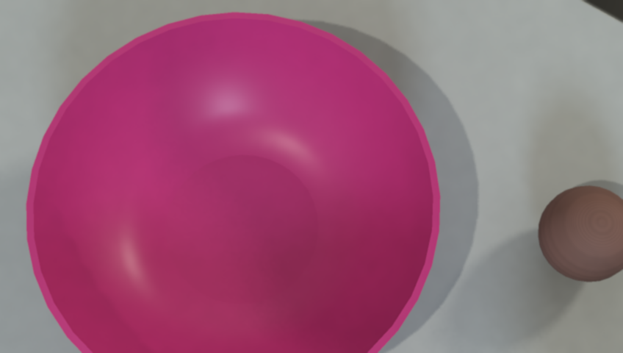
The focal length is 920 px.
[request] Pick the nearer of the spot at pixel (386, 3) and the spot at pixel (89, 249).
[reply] spot at pixel (89, 249)
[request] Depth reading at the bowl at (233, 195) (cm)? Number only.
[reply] 43.1
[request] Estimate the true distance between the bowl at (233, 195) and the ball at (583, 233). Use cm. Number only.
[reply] 15.9
